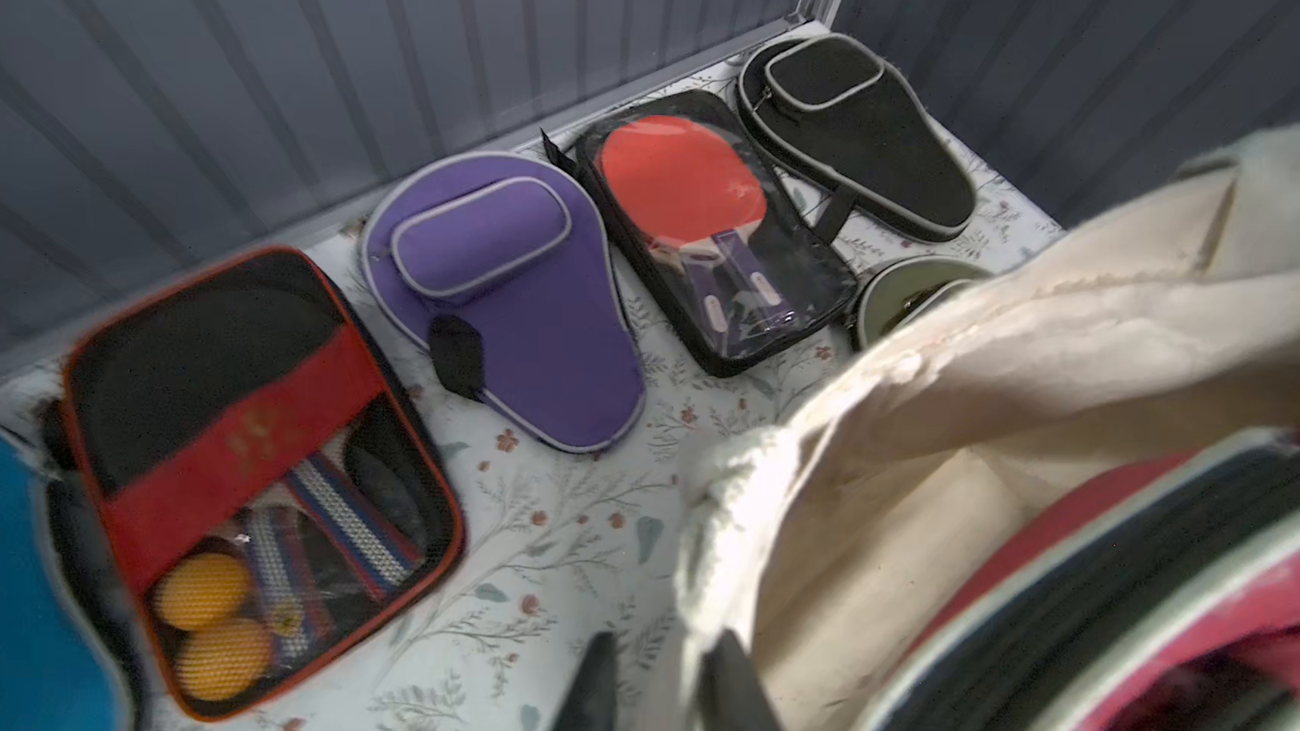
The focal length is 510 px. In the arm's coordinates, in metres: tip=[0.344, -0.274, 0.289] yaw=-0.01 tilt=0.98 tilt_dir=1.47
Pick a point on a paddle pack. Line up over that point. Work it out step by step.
Paddle pack: pixel (249, 447)
Going straight down, the gripper lands at: (659, 656)
Error right in the picture ≈ -0.233 m
Error up in the picture ≈ 0.113 m
Picture right, in the arm's axes = (cos(yaw), sin(yaw)) = (cos(-0.01), sin(-0.01)) = (1.000, -0.010)
Picture up, in the arm's axes = (-sin(yaw), cos(yaw)) = (0.010, 1.000)
Move = error right · picture right + error up · picture up = -0.233 · (1.000, -0.010) + 0.113 · (0.010, 1.000) = (-0.232, 0.115) m
Goal = tip + move = (0.344, -0.274) + (-0.232, 0.115) = (0.112, -0.159) m
Distance to move = √((-0.232)² + 0.115²) = 0.259 m
Lined up already (within 0.02 m)? 0.259 ≥ 0.02, so no
